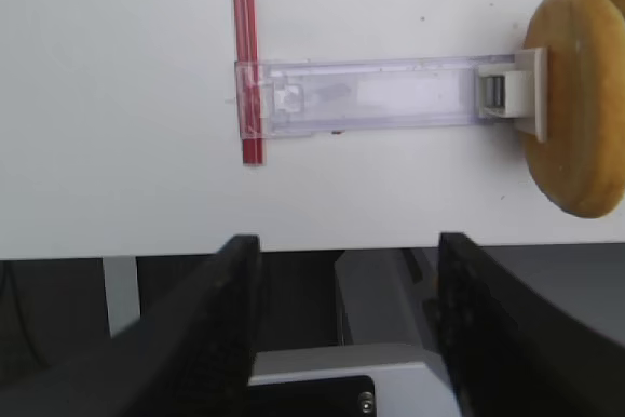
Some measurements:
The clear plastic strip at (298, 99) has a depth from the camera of 270 millimetres.
